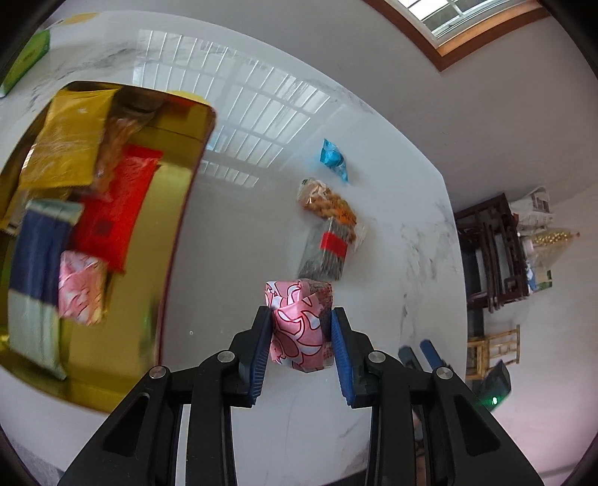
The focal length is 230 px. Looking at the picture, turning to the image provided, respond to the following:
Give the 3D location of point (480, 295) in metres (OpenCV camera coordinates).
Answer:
(1.468, 0.343, 1.428)

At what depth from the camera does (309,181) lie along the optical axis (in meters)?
0.250

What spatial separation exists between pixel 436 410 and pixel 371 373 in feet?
0.088

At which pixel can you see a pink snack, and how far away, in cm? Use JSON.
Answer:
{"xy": [299, 325], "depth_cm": 10.1}

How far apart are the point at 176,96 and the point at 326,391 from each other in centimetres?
30.9

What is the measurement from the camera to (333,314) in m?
0.107

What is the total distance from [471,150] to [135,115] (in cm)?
173.8

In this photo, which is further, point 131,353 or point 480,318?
point 480,318

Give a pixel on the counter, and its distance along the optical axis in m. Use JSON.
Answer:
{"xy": [232, 262], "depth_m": 0.189}

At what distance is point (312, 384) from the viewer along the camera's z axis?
0.646 feet

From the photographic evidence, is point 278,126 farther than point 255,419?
Yes

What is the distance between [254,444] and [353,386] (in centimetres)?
16.5

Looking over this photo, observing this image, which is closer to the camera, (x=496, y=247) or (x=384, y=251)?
(x=384, y=251)

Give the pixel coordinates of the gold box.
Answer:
(179, 209)

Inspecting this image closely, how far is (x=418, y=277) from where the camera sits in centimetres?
35.0

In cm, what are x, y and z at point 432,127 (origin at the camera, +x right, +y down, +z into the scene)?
(78.3, -74.1, 105.0)

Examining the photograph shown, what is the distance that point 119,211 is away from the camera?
13.2cm

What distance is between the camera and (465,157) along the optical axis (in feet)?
3.936

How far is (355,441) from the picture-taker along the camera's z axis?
0.665 ft

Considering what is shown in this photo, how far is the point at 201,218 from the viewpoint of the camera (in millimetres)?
183
